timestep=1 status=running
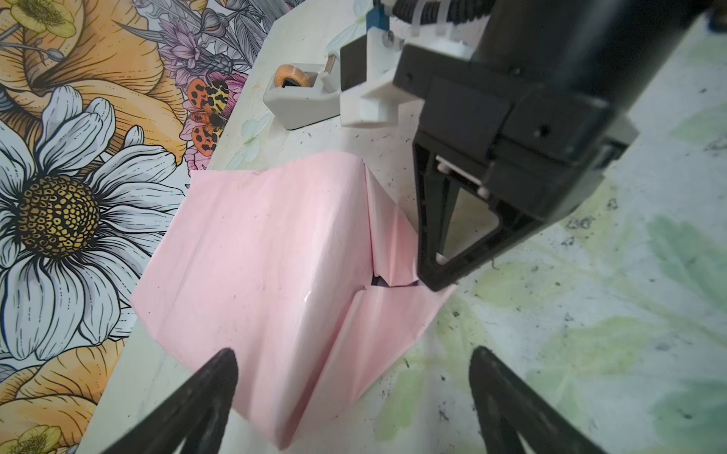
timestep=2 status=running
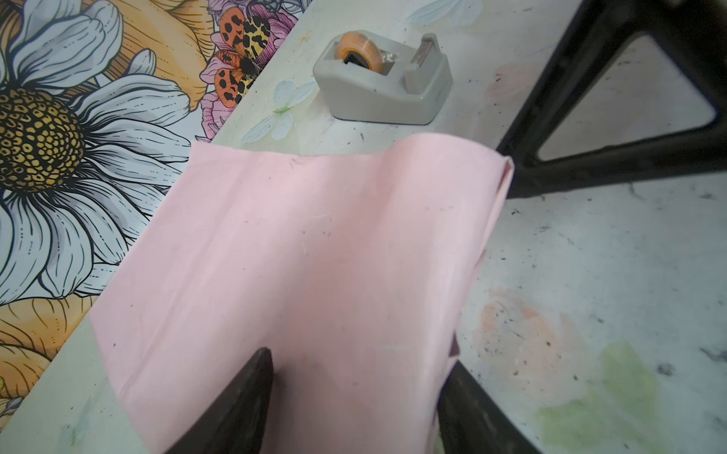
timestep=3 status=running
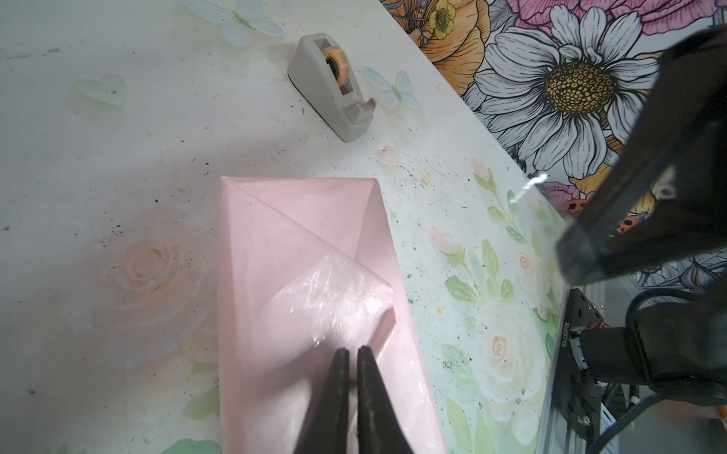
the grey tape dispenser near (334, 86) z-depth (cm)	30
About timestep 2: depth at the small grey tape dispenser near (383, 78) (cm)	21
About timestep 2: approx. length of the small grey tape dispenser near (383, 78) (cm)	12
